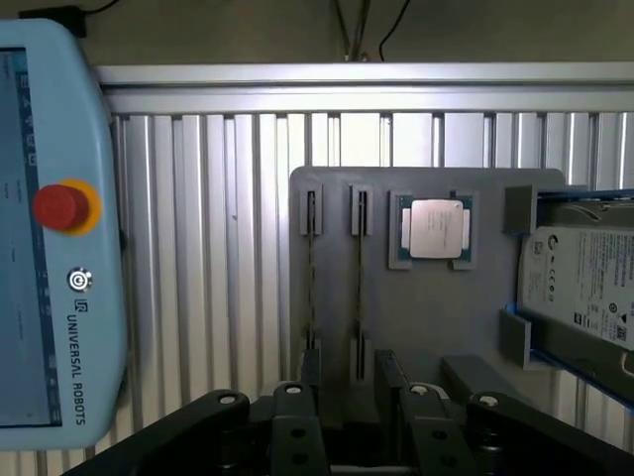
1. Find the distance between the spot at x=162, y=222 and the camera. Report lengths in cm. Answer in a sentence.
The distance between the lens and the spot at x=162, y=222 is 30.8 cm.
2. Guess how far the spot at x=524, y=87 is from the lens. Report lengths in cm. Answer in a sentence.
The distance between the lens and the spot at x=524, y=87 is 29.9 cm.
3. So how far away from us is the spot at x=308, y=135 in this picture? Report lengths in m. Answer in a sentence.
The spot at x=308, y=135 has a depth from the camera of 0.302 m.
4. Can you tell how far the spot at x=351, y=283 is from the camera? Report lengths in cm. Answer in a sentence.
Measured from the camera, the spot at x=351, y=283 is 29.7 cm away.
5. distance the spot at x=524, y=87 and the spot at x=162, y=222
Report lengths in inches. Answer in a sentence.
In the real scene, the spot at x=524, y=87 and the spot at x=162, y=222 are separated by 11.9 in, point to point.
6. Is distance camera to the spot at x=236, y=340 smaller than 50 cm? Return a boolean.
True
